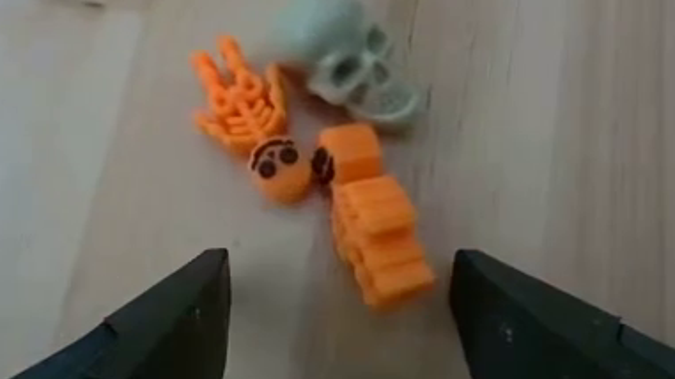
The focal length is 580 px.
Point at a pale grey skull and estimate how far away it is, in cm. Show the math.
Location: (328, 43)
Edges: (285, 9), (418, 104)
Apparent size = sqrt((418 - 285)^2 + (104 - 9)^2) = 163 px
Real size ≈ 3.1 cm
Distance from the camera = focal length * real size / apparent size = 580 * 3.1 / 163 = 11.0 cm
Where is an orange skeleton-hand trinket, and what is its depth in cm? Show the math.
Location: (241, 123)
Edges: (210, 134), (286, 111)
Apparent size = sqrt((286 - 210)^2 + (134 - 111)^2) = 79 px
Real size ≈ 1.5 cm
Distance from the camera = focal length * real size / apparent size = 580 * 1.5 / 79 = 11.0 cm
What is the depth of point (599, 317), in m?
0.077
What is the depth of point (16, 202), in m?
0.117
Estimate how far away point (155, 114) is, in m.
0.121
